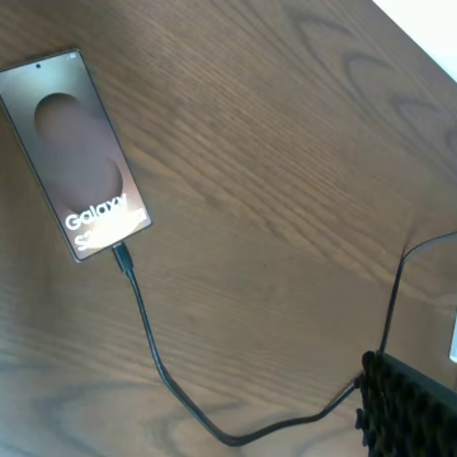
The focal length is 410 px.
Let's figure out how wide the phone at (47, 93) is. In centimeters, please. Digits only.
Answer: 7.6
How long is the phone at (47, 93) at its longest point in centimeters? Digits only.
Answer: 16.1
